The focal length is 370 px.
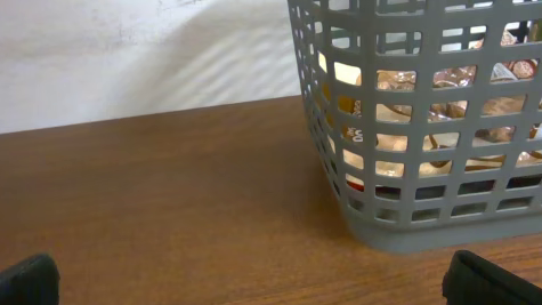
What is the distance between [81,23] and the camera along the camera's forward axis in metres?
0.53

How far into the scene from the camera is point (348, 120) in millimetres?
259

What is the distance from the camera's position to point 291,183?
0.42 m

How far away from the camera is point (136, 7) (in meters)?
0.53

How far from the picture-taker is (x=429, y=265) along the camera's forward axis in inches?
12.16

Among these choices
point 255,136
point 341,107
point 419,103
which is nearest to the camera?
point 419,103

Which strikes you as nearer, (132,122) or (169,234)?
(169,234)

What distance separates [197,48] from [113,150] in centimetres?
20.0

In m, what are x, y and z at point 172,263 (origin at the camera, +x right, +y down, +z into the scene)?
(-0.088, 0.099, 0.333)

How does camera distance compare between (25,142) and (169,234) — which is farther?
(25,142)

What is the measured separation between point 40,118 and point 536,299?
68.7 centimetres

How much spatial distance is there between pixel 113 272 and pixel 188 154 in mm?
196

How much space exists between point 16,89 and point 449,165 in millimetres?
618

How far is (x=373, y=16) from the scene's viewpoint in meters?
0.20

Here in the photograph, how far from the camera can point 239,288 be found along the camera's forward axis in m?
0.30

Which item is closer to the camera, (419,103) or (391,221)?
(419,103)

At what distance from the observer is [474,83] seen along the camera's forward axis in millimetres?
218

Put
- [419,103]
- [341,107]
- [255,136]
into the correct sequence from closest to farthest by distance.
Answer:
1. [419,103]
2. [341,107]
3. [255,136]

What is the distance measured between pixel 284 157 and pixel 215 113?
0.587ft

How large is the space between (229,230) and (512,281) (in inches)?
12.13

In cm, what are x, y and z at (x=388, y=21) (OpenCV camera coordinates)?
(6.3, -7.0, 19.7)

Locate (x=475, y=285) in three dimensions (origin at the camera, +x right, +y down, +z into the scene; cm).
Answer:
(4.4, 2.8, 8.0)

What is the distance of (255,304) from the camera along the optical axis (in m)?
0.29
